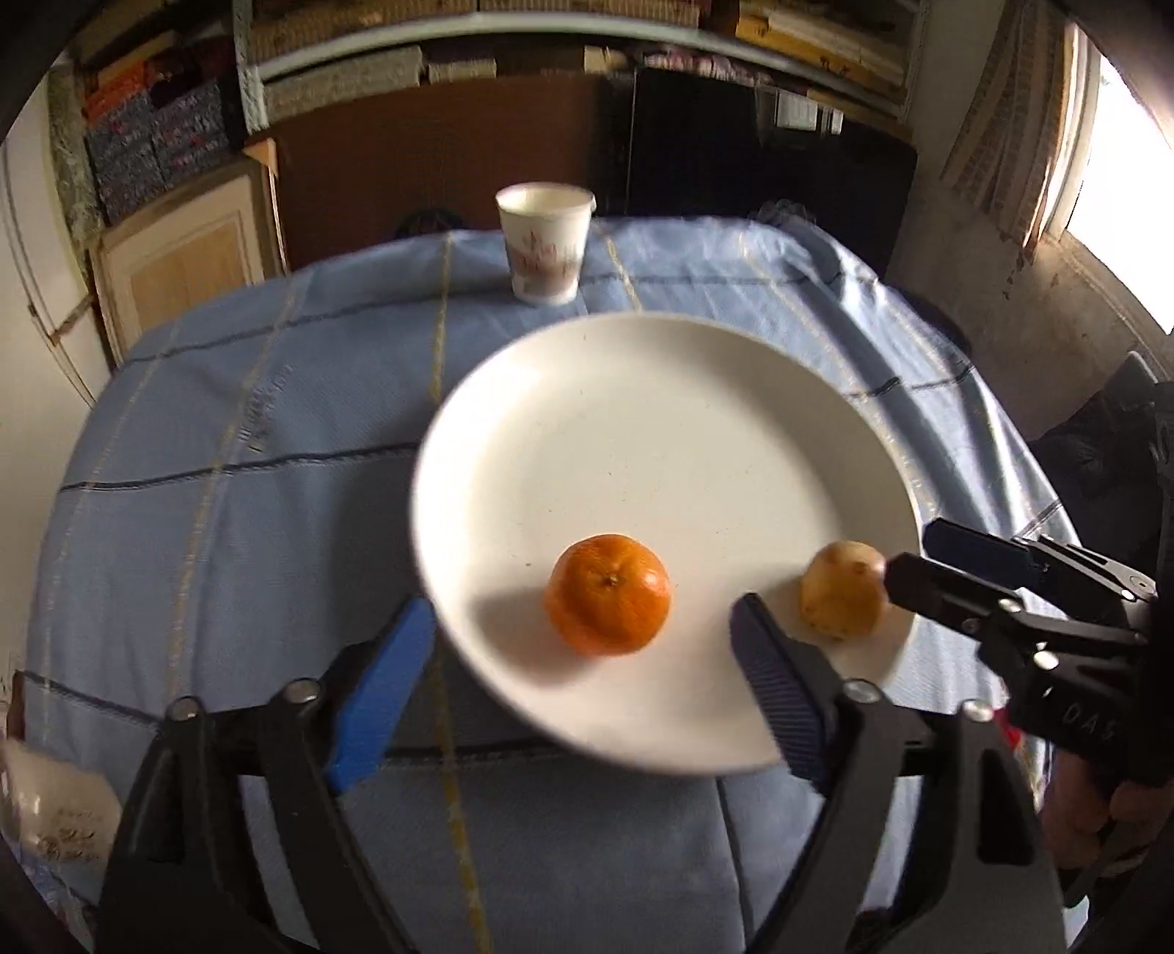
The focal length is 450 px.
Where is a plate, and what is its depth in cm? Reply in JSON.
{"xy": [661, 412], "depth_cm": 26.4}
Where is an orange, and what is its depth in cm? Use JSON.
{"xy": [607, 593], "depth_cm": 15.5}
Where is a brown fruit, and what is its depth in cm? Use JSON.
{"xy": [841, 599], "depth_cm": 16.7}
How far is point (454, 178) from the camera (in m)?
0.881
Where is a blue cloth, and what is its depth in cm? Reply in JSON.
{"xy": [221, 456], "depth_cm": 23.3}
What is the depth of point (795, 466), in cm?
24.9
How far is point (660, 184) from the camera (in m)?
0.929
